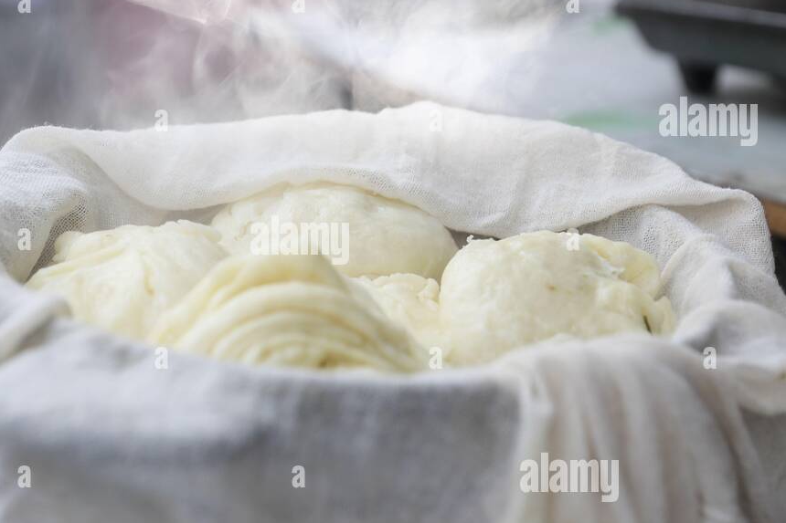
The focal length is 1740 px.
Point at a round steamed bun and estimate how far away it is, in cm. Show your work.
Location: (545, 293)
Edge pixels: (440, 303), (656, 281)
Size in pixels = √((656 − 440)² + (303 − 281)²) = 217 px
Physical size ≈ 9.1 cm
Distance from the camera = focal length × physical size ÷ size in pixels = 1740 × 9.1 ÷ 217 = 73.0 cm
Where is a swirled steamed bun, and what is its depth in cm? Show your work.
Location: (287, 319)
Edge pixels: (173, 308), (413, 340)
Size in pixels = √((413 − 173)² + (340 − 308)²) = 242 px
Physical size ≈ 9.2 cm
Distance from the camera = focal length × physical size ÷ size in pixels = 1740 × 9.2 ÷ 242 = 66.1 cm
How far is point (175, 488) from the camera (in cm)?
59.2
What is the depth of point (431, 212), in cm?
84.9
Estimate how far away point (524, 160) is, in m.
0.86
